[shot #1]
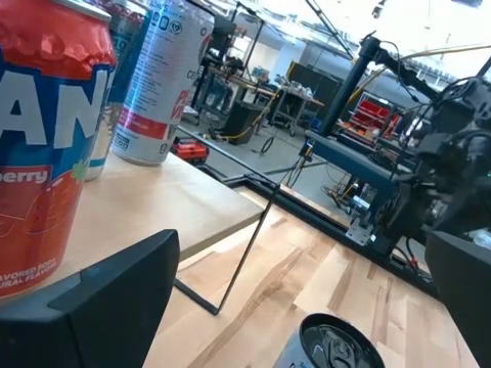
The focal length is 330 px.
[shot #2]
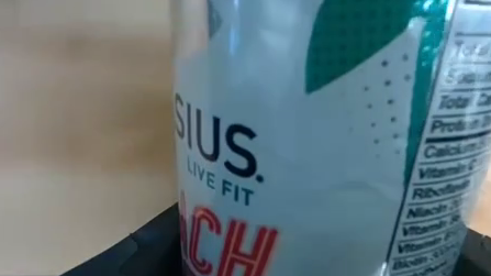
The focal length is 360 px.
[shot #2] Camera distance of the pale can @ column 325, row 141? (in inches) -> 1.7 inches.
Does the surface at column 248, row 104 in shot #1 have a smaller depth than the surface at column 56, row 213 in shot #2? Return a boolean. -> False
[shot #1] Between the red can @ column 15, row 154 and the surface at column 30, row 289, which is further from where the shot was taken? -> The surface at column 30, row 289.
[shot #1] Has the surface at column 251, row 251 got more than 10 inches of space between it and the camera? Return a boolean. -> True
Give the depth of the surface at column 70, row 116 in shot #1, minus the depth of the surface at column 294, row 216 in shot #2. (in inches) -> 3.2 inches.
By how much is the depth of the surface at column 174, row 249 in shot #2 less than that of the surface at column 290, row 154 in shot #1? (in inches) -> 204.9 inches.
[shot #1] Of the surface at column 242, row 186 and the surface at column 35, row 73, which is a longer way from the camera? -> The surface at column 242, row 186.
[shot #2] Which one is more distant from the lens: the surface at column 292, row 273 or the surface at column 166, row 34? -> The surface at column 166, row 34.
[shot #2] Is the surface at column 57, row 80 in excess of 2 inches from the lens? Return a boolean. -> True
